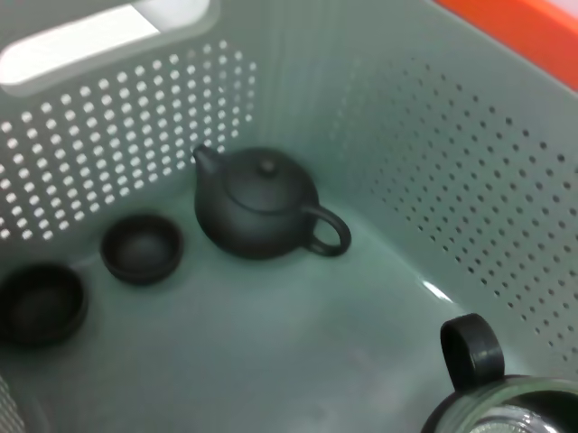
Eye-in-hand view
Judge whether pixel (478, 142) lies more than 20 cm away from the camera.

Yes.

What is the distance between pixel (563, 348) and pixel (419, 369), measured point to point in cm?

8.2 cm.

Identify the one closer to the camera: pixel (390, 304) or pixel (38, 199).

Pixel (38, 199).

What distance separates pixel (563, 348) from the camera in cm?

31.8 cm.

